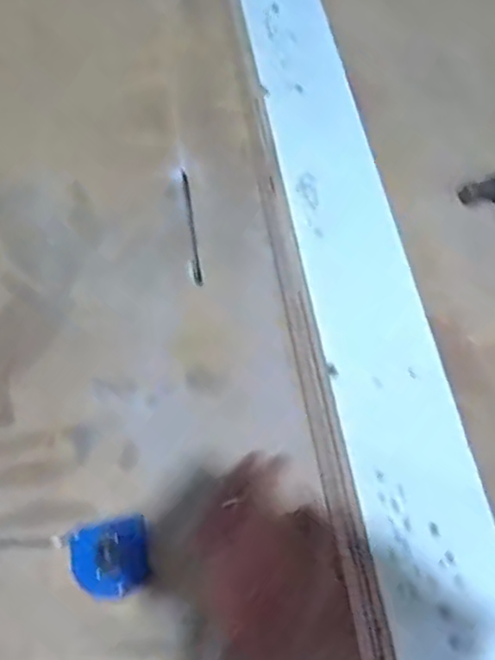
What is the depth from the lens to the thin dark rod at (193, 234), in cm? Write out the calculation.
Edge pixels: (181, 168), (198, 286)
Physical span parallel to the image plane ≈ 14.3 cm
Span in the image = √((198 − 181)² + (286 − 168)²) = 119 px
Focal length ≈ 670 px
Distance = focal length × physical span ÷ span in the image = 670 × 14.3 ÷ 119 = 80.5 cm
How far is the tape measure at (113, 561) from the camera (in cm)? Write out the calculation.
Edge pixels: (113, 518), (113, 600)
Physical span parallel to the image plane ≈ 7.1 cm
Span in the image = 600 − 518 = 82 px
Distance = focal length × physical span ÷ span in the image = 670 × 7.1 ÷ 82 = 58.0 cm
